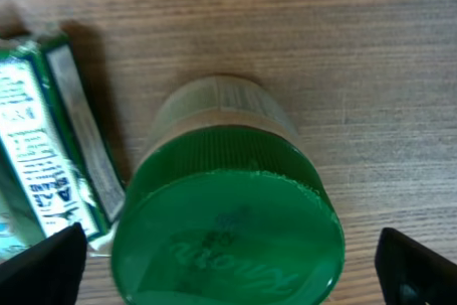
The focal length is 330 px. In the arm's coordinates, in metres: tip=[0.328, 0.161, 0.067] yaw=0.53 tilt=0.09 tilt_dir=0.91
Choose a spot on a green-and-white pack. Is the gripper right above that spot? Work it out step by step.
Green-and-white pack: at (20, 69)
Spot straight below the gripper: (230, 242)
Error right in the picture ~ -0.073 m
Error up in the picture ~ 0.041 m
Picture right, in the arm's axes = (cos(yaw), sin(yaw)) = (cos(0.53), sin(0.53)) = (0.863, 0.506)
Picture up, in the arm's axes = (-sin(yaw), cos(yaw)) = (-0.506, 0.863)
Move = error right * picture right + error up * picture up = -0.073 * (0.863, 0.506) + 0.041 * (-0.506, 0.863) = (-0.084, -0.002) m
New position = tip + move = (0.328, 0.161) + (-0.084, -0.002) = (0.244, 0.159) m
Length of the move = sqrt((-0.084)**2 + (-0.002)**2) = 0.084 m
Lined up (within 0.02 m)? 0.084 >= 0.02, so no
